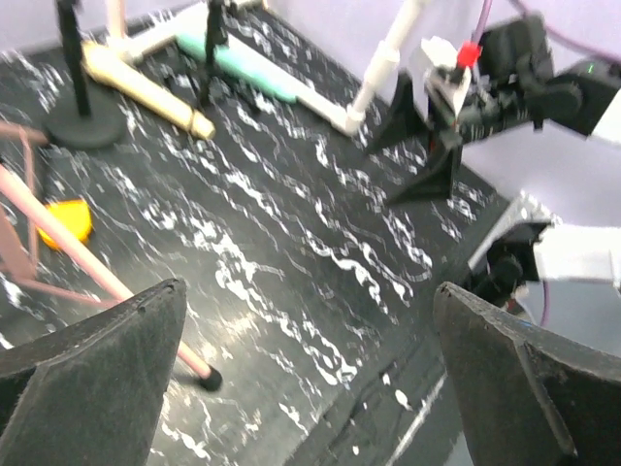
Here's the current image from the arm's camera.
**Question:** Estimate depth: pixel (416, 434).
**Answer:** ~0.508 metres

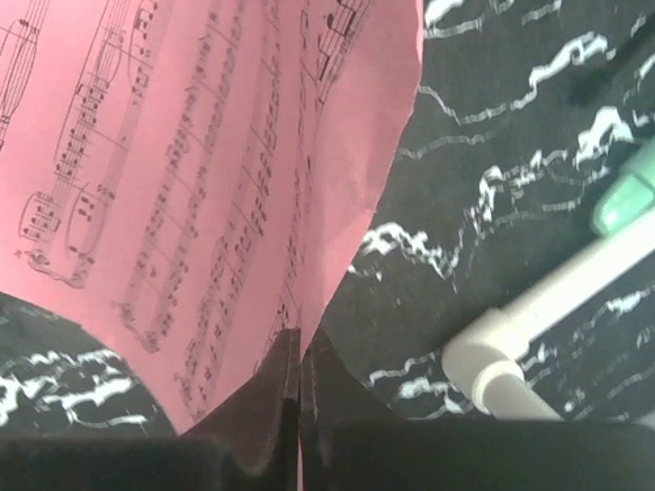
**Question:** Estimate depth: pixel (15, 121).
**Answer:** ~0.246 metres

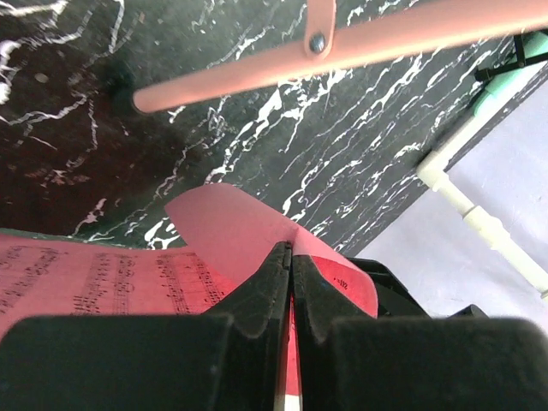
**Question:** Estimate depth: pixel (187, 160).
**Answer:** ~0.309 metres

